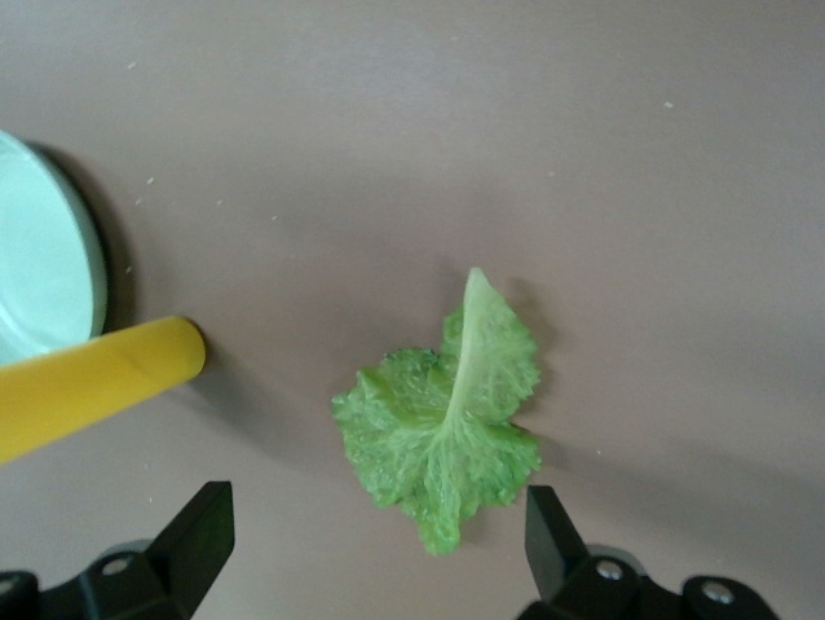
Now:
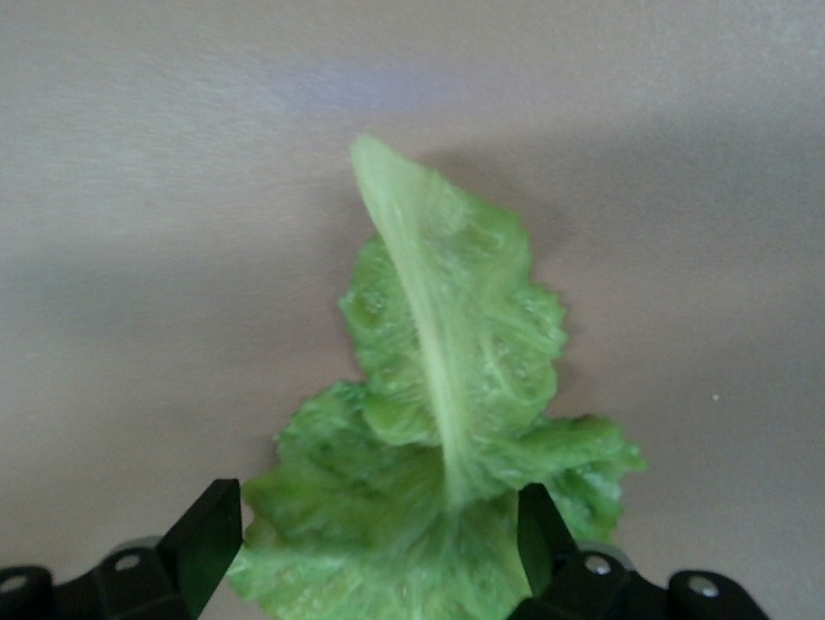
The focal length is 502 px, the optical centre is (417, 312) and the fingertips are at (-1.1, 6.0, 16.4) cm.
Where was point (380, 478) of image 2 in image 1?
[418, 403]
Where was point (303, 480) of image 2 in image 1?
[384, 381]
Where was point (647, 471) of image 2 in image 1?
[541, 473]
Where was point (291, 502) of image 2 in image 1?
[374, 387]
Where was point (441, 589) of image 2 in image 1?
[418, 468]
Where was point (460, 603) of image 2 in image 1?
[424, 479]
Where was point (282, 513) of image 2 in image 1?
[368, 389]
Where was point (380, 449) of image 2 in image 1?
[425, 391]
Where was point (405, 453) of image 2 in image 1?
[434, 399]
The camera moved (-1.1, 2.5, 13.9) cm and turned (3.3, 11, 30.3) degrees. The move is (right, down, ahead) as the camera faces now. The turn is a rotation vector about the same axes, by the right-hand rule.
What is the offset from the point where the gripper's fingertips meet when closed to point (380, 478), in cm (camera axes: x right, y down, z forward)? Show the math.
Same point in image 1: (418, 403)
Lens distortion: small, but the parallax is too slight for a reliable depth
Depth ≈ 14.6 cm
Right of the camera = (x - centre x) × depth / focal length = (380 - 417) × 14.6 / 502 = -1.1 cm
Down from the camera = (y - centre y) × depth / focal length = (478 - 312) × 14.6 / 502 = 4.8 cm
Offset = (right, down, depth) - fingertips = (-1.1, 4.8, 14.6) - (-1.1, 6.0, 16.4) = (0.0, -1.2, -1.8) cm
Between the fingers? maybe
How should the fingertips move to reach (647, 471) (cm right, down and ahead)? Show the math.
Same point in image 1: (541, 473)
Lens distortion: small
Corrected for the turn = (541, 473) rotated by (-3.3, -11, -30.3) degrees = (517, 438)
Shift in x = 517 - 647 = -130 px
Pixels from centre = 517 - 417 = 100 px
Depth = (focal length × move right - pixels from centre × move ahead) / shift = (502 × (-1.1) - 100 × 13.9) / (-130) = (-552.2 - 1390) / (-130) = -1942.2 / (-130) = 14.9 cm
Right of the camera = (x - centre x) × depth / focal length = (647 - 417) × 14.9 / 502 = 6.8 cm
Down from the camera = (y - centre y) × depth / focal length = (471 - 312) × 14.9 / 502 = 4.7 cm
Offset = (right, down, depth) - fingertips = (6.8, 4.7, 14.9) - (-1.1, 6.0, 16.4) = (7.9, -1.3, -1.5) cm
Between the fingers? no
